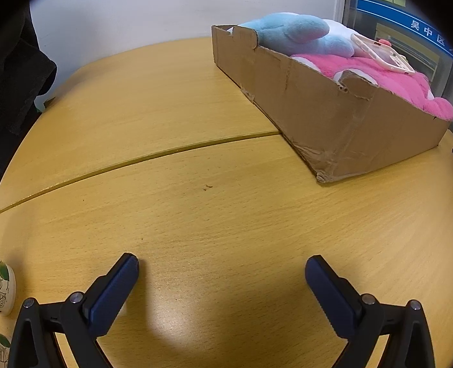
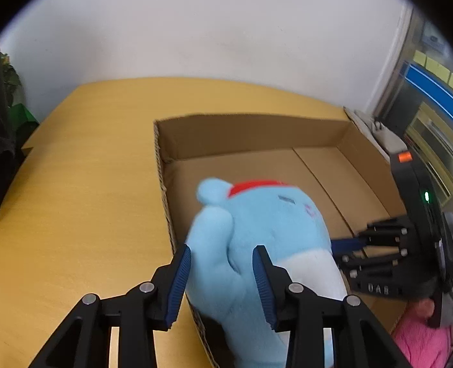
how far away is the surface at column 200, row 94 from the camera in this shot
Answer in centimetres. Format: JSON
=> {"value_cm": 50.0}
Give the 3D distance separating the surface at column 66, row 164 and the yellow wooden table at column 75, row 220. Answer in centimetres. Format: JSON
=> {"value_cm": 12.7}
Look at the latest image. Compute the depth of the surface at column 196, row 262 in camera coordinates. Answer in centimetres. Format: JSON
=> {"value_cm": 11.2}
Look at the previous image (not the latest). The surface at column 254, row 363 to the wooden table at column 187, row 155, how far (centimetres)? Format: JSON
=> {"value_cm": 17.4}
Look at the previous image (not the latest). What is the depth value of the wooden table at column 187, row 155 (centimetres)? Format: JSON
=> {"value_cm": 18.4}
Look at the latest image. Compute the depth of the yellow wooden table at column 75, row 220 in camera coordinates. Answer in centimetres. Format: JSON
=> {"value_cm": 20.0}
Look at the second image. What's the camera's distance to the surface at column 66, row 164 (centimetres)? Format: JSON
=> {"value_cm": 25.8}
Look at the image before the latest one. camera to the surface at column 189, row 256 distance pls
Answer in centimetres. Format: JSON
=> {"value_cm": 12.2}
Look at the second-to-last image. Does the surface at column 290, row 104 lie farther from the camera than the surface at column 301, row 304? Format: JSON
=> {"value": true}
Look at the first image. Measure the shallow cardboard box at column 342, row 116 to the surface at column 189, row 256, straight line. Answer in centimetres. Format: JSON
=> {"value_cm": 14.3}
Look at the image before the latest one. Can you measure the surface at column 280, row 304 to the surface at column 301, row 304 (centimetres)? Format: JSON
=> {"value_cm": 1.4}
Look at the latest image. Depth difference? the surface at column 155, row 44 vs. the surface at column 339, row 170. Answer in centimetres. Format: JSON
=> {"value_cm": 16.1}
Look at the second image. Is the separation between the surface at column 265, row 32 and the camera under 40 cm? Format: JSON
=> {"value": false}
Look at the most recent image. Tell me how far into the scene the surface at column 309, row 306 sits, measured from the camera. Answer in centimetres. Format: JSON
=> {"value_cm": 6.2}
